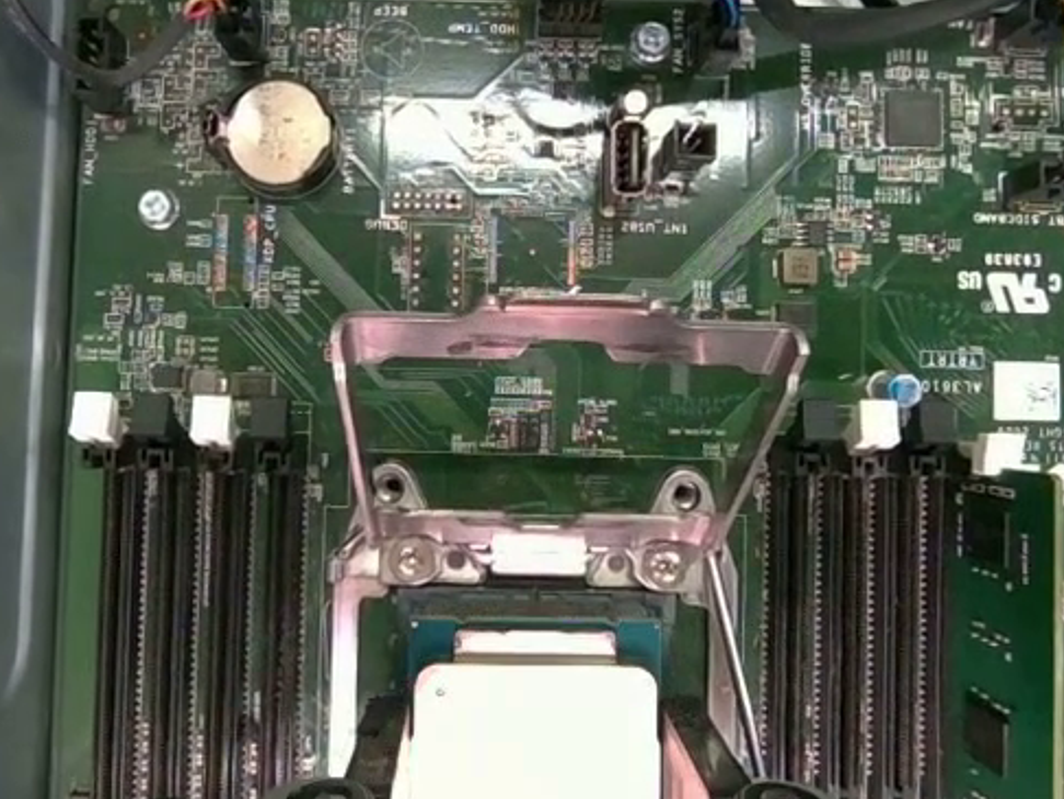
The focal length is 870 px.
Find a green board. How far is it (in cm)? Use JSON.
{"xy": [865, 160], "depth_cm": 16.9}
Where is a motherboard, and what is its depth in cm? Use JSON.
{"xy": [905, 259], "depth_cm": 16.9}
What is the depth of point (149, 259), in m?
0.167
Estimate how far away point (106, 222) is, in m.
0.167
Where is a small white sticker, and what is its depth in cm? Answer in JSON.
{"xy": [1025, 384], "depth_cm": 16.8}
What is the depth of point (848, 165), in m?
0.169
